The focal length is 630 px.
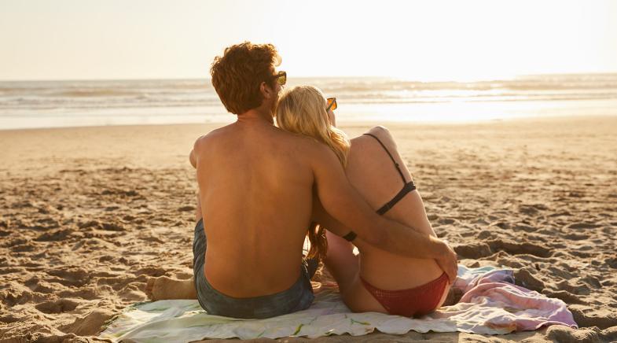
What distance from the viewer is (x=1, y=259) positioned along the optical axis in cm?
505

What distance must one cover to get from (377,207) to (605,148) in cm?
878

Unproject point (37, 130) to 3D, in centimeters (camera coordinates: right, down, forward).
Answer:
(-633, -94, 1467)

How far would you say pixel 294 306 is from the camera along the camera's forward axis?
3.29 metres

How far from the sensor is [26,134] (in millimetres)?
13766

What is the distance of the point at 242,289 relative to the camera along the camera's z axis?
3.10 metres

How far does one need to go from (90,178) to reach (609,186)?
6579 mm

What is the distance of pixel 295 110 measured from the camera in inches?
113

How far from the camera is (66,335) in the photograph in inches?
126

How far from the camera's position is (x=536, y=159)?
961 centimetres

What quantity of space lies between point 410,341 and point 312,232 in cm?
79

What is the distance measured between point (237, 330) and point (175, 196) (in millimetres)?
4532

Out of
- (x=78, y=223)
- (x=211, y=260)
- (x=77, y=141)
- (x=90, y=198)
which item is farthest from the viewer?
(x=77, y=141)

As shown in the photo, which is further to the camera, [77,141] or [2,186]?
[77,141]

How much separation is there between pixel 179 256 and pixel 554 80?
46651 mm

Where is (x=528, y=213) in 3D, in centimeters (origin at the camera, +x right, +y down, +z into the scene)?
(216, 41, 618)

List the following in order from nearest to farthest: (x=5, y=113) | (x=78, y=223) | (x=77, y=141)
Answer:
(x=78, y=223)
(x=77, y=141)
(x=5, y=113)

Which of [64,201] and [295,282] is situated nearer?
[295,282]

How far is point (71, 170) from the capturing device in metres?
9.20

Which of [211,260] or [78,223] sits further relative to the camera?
[78,223]

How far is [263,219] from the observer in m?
2.92

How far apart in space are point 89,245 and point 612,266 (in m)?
4.16

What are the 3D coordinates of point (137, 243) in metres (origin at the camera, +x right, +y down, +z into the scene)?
(-1.49, 0.63, 5.49)
